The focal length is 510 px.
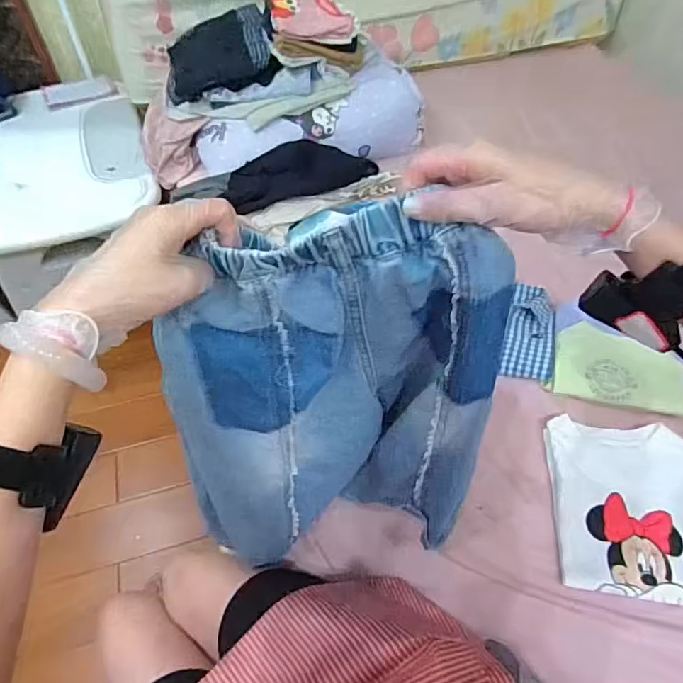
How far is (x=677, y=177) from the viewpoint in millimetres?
1744

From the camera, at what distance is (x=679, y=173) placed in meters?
1.74

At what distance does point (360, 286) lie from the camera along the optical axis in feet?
1.32

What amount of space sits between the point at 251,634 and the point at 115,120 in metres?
1.42

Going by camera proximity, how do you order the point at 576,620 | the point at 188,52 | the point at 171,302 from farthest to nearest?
the point at 188,52 → the point at 576,620 → the point at 171,302

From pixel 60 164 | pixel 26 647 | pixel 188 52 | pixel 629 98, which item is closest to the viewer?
pixel 26 647

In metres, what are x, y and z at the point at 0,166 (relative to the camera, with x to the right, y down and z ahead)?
(-0.912, -0.467, 1.356)

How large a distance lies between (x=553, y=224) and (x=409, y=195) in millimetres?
95

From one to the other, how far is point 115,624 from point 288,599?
22.7 cm

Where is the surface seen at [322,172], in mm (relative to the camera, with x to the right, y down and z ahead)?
(-44, -381, 1145)

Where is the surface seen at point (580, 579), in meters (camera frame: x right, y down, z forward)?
(0.322, 0.321, 0.684)

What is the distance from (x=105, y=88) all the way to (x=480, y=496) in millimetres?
1615

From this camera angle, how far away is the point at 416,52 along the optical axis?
1567 millimetres

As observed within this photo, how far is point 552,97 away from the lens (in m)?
1.96

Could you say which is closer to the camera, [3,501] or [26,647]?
[3,501]

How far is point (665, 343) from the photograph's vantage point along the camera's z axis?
1.219 feet

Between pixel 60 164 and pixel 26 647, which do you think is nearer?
pixel 26 647

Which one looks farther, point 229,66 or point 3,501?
point 229,66

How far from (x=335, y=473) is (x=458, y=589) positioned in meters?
0.27

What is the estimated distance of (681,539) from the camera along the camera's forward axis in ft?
2.33

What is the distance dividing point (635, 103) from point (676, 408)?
1.44 meters

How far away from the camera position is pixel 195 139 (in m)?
1.25

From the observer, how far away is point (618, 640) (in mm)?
630
